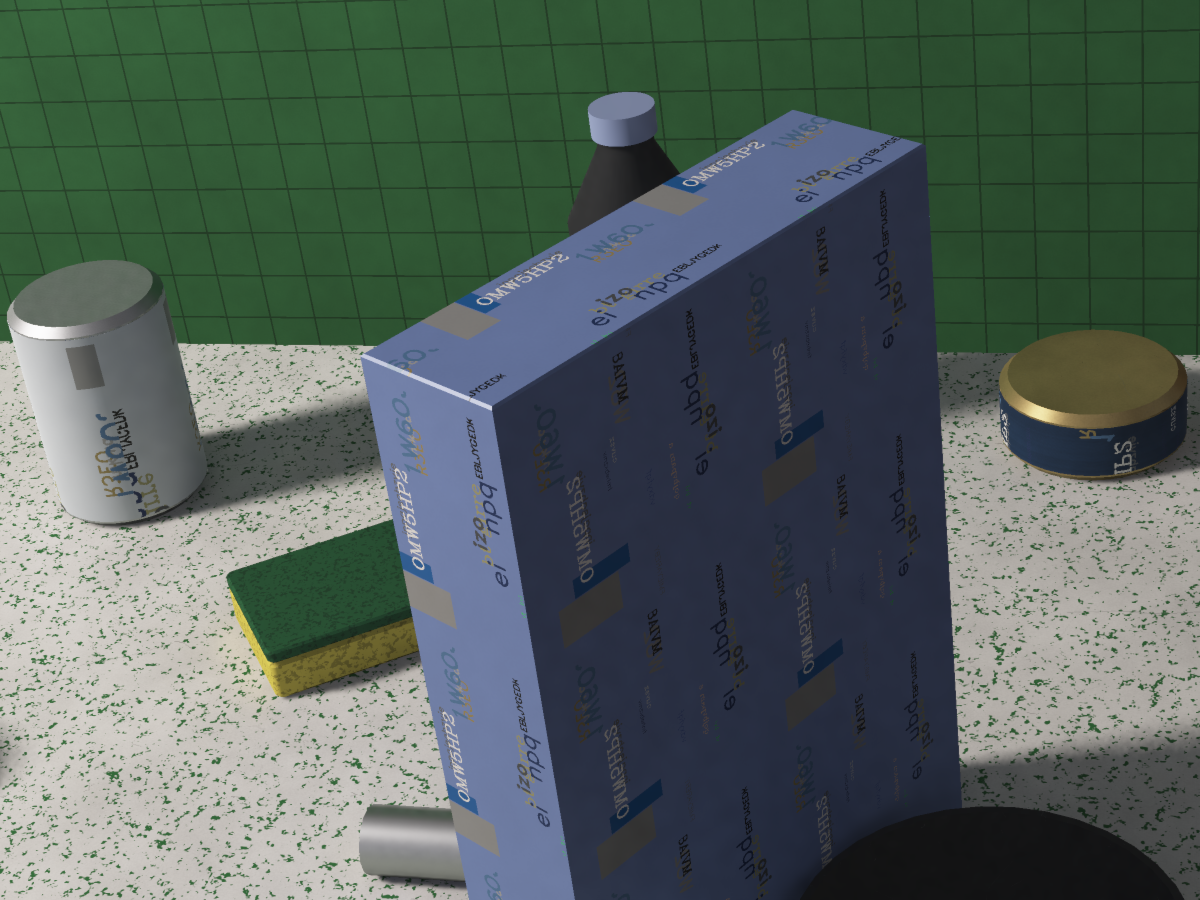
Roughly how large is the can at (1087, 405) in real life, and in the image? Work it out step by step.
Physical span ≈ 8.3 cm
Edges: (1000, 405), (1186, 405)
Span in the image = 1186 - 1000 = 186 px
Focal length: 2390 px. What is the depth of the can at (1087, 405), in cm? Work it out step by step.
Distance = focal length × physical span / span in the image = 2390 × 8.3 / 186 = 106.7 cm
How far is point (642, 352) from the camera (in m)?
0.68
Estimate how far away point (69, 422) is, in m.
1.12
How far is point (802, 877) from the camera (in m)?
0.82
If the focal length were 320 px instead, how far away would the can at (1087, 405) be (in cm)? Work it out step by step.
Distance = focal length × physical span / span in the image = 320 × 8.3 / 186 = 14.3 cm
